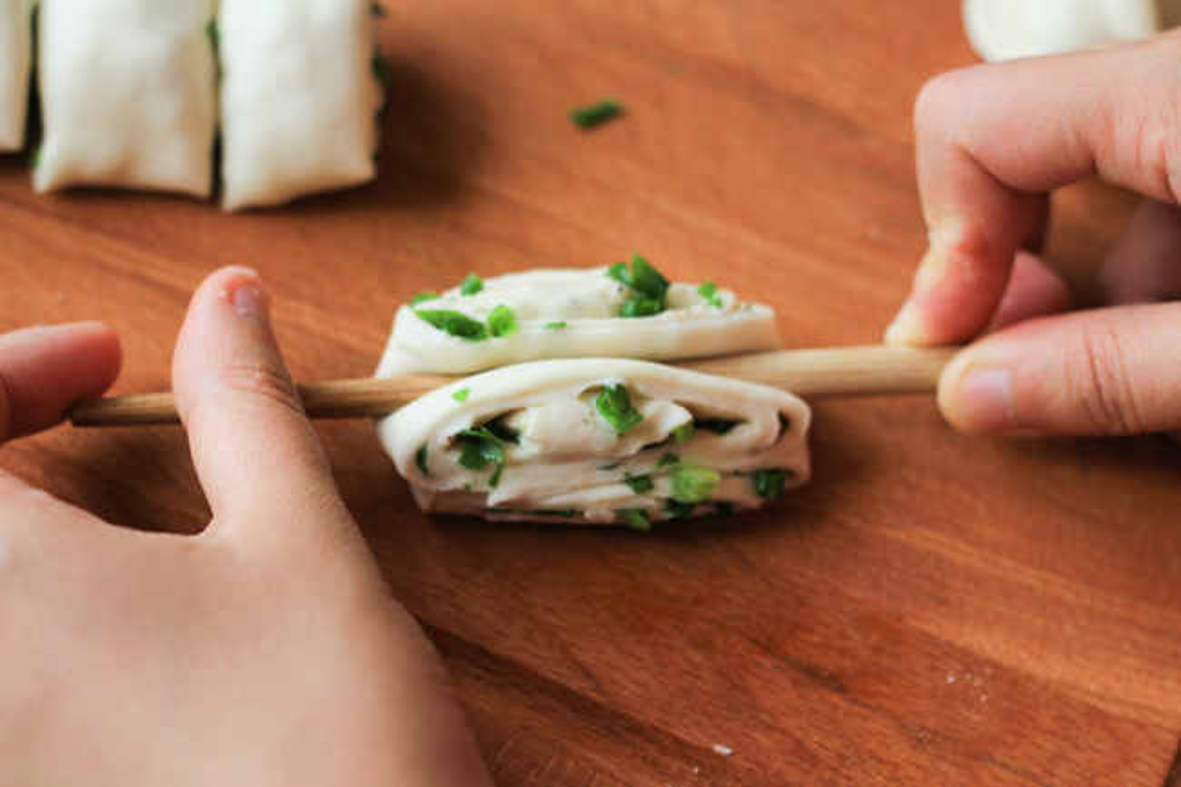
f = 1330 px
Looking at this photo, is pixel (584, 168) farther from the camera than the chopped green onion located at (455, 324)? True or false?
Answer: True
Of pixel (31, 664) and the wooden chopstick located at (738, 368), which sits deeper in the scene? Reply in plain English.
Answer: That would be the wooden chopstick located at (738, 368).
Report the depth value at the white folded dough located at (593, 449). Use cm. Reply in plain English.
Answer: Close to 21.3 cm.
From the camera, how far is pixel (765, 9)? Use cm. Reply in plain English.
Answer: Roughly 29.1 cm from the viewpoint.
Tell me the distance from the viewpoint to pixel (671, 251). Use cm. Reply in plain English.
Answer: About 26.4 cm from the camera.
